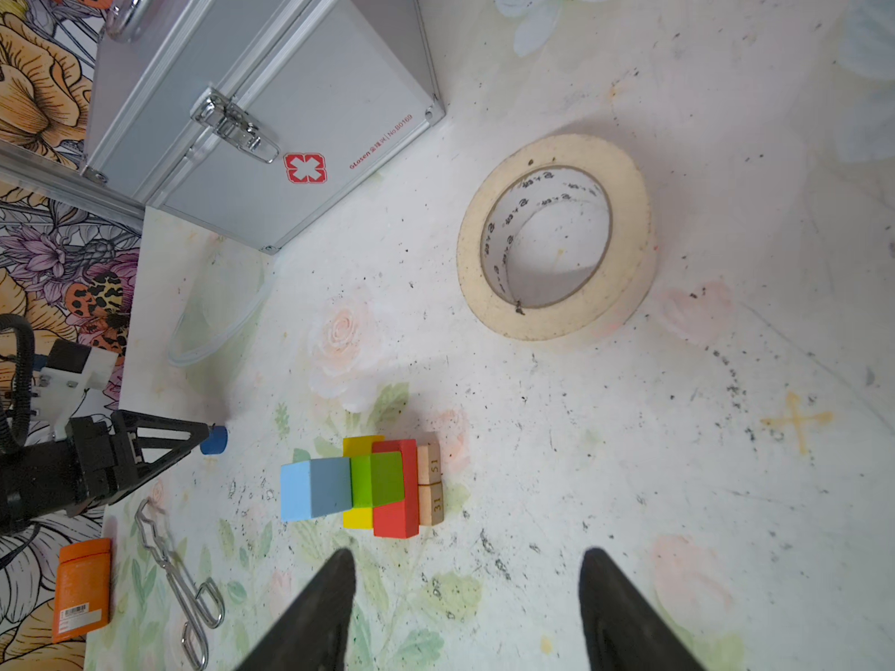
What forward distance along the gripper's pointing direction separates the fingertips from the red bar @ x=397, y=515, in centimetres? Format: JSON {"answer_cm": 11.8}
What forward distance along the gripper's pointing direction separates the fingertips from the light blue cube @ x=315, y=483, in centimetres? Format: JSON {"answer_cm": 10.0}
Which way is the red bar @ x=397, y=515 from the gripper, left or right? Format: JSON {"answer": "left"}
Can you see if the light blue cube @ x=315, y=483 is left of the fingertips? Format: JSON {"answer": true}
